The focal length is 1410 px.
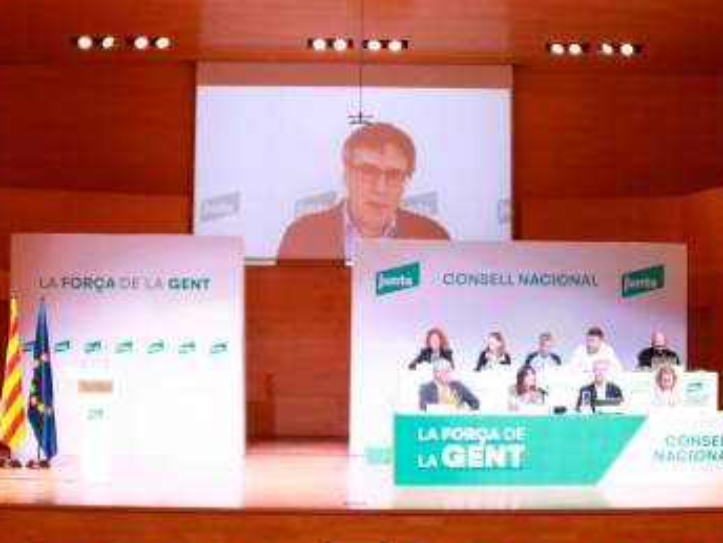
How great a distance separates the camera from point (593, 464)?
10.1 meters

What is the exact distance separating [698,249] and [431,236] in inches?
111

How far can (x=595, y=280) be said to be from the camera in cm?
1337

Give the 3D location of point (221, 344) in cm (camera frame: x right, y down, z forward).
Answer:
(-129, 67, 1300)

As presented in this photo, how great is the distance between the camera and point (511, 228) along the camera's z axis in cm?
1559

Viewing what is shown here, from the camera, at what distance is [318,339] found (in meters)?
15.9

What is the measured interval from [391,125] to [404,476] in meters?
6.35

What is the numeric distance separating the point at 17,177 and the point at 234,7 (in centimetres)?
333

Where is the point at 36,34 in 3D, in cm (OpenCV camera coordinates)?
(-352, -256, 1536)

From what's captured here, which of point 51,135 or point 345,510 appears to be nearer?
point 345,510

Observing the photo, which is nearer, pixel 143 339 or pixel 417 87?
pixel 143 339

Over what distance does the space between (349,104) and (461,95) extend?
1240mm

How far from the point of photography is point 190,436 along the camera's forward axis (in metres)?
13.1

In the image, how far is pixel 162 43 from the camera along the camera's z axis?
1520 cm

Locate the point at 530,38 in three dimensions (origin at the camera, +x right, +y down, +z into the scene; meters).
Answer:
(1.83, -2.52, 15.29)

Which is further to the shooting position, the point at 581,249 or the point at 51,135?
the point at 51,135

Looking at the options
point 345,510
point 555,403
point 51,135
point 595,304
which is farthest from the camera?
point 51,135

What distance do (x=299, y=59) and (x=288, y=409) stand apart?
3900 mm

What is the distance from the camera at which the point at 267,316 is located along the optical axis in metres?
15.9

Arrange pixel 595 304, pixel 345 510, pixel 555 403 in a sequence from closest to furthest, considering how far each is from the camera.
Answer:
pixel 345 510 < pixel 555 403 < pixel 595 304

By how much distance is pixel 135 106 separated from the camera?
1604 centimetres

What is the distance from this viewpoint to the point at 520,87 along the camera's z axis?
52.5 ft

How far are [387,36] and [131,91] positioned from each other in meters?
3.05
